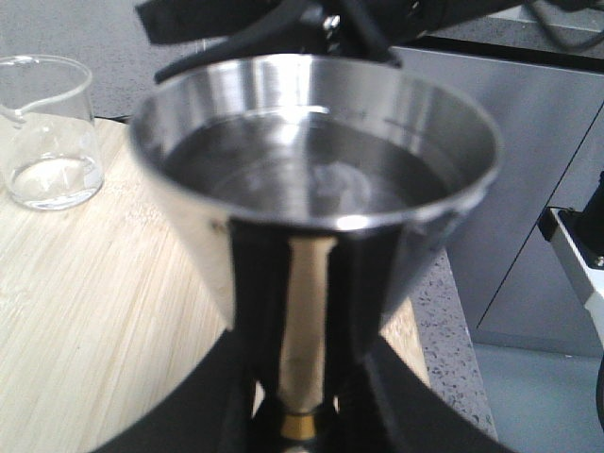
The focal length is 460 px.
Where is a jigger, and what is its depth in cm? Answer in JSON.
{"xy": [311, 178], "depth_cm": 9.8}
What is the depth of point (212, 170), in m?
0.090
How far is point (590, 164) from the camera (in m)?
0.815
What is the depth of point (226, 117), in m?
0.092
